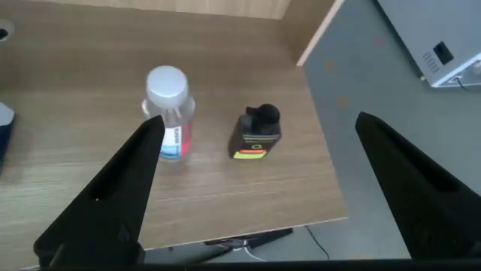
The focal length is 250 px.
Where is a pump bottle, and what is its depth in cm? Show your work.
Position in the image: (256, 135)
Endpoints: (233, 131), (281, 131)
Apparent span = 281 - 233 = 48 px
Physical span ≈ 7.6 cm
Depth = focal length × physical span / apparent span = 250 × 7.6 / 48 = 39.6 cm
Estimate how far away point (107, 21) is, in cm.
48.4
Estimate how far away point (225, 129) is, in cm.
46.4
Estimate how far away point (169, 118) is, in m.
0.275
